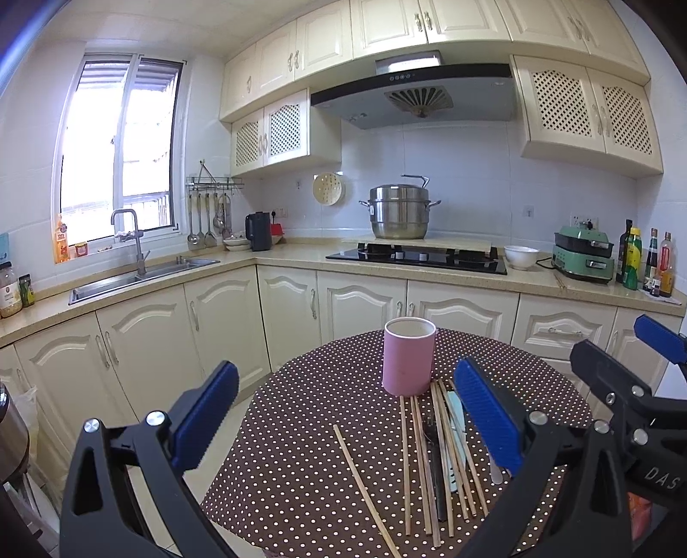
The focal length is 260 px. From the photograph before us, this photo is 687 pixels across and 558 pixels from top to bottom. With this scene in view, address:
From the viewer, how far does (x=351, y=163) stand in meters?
1.536

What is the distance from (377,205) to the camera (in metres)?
1.135

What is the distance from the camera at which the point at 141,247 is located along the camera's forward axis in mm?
1223

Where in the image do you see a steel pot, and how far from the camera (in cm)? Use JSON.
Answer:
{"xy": [399, 212], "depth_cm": 110.2}

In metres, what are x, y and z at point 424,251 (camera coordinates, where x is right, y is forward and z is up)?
(0.325, 1.049, 0.147)

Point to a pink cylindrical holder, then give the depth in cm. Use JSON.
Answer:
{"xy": [408, 363], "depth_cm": 37.2}

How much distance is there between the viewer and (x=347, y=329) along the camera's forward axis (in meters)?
1.131

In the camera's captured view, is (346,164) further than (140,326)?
Yes

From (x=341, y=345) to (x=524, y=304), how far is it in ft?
2.029

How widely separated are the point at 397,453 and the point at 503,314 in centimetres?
68.8

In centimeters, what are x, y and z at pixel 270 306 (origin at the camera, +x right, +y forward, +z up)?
(-40.0, 136.4, -10.0)

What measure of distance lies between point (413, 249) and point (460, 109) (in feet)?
2.596

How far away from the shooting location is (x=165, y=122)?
122.6 cm

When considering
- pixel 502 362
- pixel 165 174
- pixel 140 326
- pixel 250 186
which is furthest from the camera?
pixel 250 186

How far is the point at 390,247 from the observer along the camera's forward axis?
1.136m

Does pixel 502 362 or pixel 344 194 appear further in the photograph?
pixel 344 194

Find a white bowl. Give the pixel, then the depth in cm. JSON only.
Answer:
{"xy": [521, 256], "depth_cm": 84.0}

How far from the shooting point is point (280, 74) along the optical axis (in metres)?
1.131

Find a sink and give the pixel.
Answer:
(137, 279)

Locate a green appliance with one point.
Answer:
[584, 255]

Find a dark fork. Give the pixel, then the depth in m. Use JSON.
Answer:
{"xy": [433, 447], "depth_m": 0.277}

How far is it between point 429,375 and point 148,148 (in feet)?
6.354

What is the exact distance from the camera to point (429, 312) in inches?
36.06
